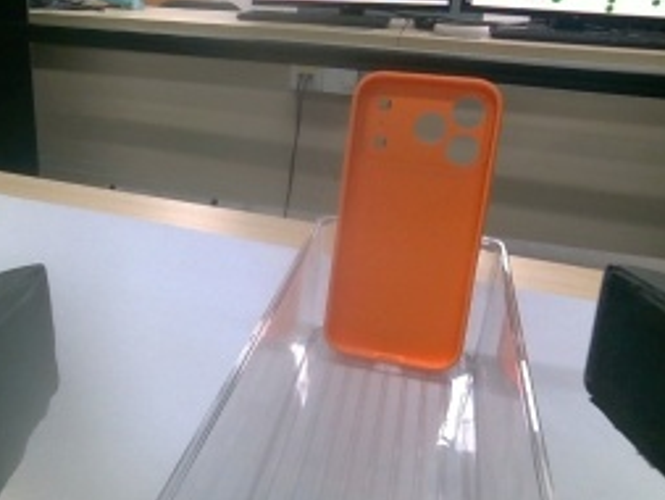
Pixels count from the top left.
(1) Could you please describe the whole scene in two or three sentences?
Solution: An orange phone case with camera cutouts stands upright in a clear plastic tray on a pale tabletop. Dark gripper jaws show at the left and right edges. Behind the table there is a wall with a hanging cable, and another desk with parts of monitors on it.
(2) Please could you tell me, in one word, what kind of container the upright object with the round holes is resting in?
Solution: Tray
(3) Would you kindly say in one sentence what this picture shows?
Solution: The picture shows an orange phone case propped upright in a transparent tray on a table, seen between two dark gripper jaws.
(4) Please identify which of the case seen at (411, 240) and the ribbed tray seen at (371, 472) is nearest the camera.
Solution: The ribbed tray.
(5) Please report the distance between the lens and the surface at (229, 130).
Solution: 158.0 cm.
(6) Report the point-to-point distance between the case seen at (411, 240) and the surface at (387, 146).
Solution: 5.2 cm.
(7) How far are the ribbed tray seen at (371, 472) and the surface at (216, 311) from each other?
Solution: 14.9 cm.
